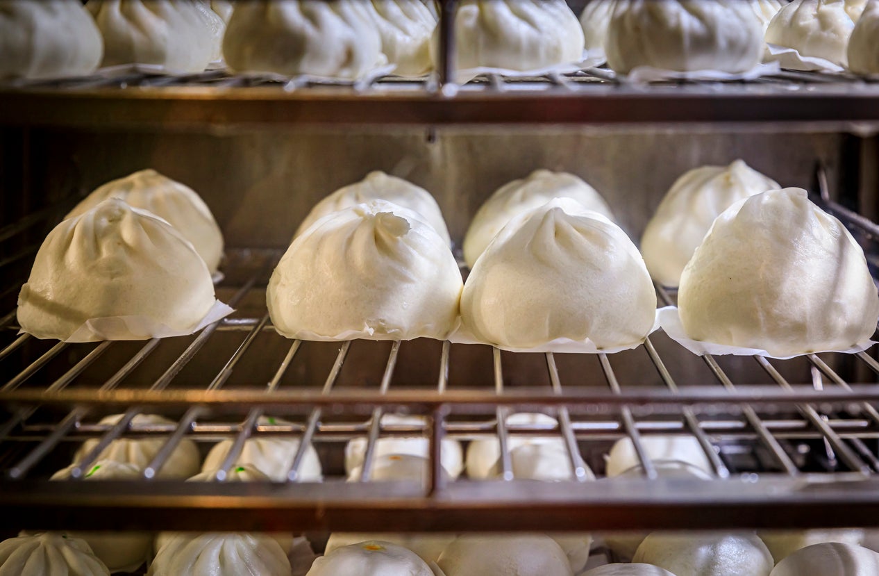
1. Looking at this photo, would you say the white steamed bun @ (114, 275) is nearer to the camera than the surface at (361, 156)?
yes
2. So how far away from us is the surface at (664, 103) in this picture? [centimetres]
about 47.3 cm
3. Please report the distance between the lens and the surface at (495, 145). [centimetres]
about 74.4 cm
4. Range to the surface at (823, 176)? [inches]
about 28.7 in
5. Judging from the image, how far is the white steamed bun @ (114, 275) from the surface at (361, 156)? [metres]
about 0.194 m
